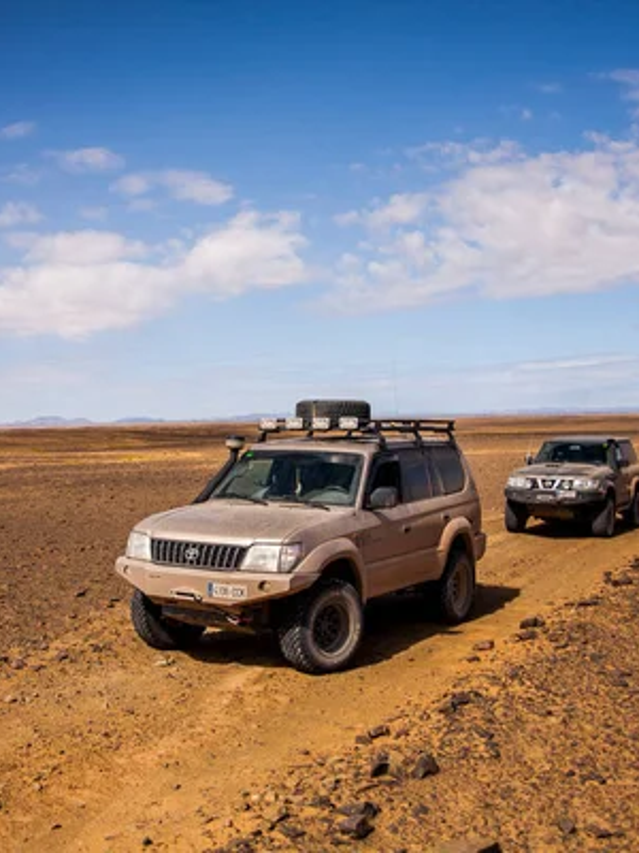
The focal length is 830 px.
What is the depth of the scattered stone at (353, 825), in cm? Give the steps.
Opposite edges: (337, 826), (373, 826)
Real size ≈ 18.8 cm
Size in pixels = 373 - 337 = 36 px
Distance = focal length × real size / size in pixels = 830 × 18.8 / 36 = 433.4 cm
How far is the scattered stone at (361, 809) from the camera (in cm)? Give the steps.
Opposite edges: (339, 807), (379, 807)
Real size ≈ 21.5 cm
Size in pixels = 379 - 339 = 40 px
Distance = focal length × real size / size in pixels = 830 × 21.5 / 40 = 446.1 cm
